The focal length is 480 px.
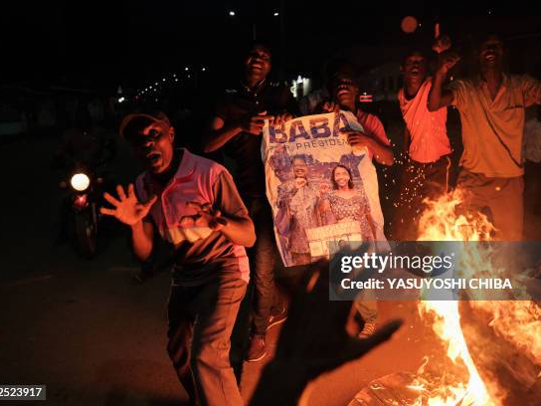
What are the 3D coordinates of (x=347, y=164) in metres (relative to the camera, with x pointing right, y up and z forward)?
(0.63, 0.31, 3.90)

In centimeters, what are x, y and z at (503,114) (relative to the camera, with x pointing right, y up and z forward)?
(206, 78, 422)

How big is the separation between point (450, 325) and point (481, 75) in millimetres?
2303

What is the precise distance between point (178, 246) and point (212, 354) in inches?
27.3

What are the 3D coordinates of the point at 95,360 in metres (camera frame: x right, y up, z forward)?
(-1.40, -1.27, 3.87)

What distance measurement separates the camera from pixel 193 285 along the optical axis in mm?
2881

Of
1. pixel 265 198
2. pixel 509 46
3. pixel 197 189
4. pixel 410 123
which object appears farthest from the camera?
pixel 509 46

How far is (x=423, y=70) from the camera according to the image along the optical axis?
481cm

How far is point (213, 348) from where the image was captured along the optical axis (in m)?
2.59

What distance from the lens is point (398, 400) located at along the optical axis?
119 inches

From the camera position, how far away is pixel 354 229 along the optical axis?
3.84 meters

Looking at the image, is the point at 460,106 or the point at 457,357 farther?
the point at 460,106

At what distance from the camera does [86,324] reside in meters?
4.52

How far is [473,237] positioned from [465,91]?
4.45 feet

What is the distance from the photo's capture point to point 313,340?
4.05m

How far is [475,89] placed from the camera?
4.32 meters

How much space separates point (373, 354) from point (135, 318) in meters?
2.26

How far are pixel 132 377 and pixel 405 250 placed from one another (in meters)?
3.34

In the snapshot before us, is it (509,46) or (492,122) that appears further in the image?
(509,46)

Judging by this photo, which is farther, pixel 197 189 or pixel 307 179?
pixel 307 179

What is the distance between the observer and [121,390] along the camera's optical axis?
3.46 meters

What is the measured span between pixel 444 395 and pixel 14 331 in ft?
12.1

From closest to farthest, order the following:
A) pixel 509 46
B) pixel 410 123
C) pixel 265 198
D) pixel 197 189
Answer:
pixel 197 189, pixel 265 198, pixel 410 123, pixel 509 46
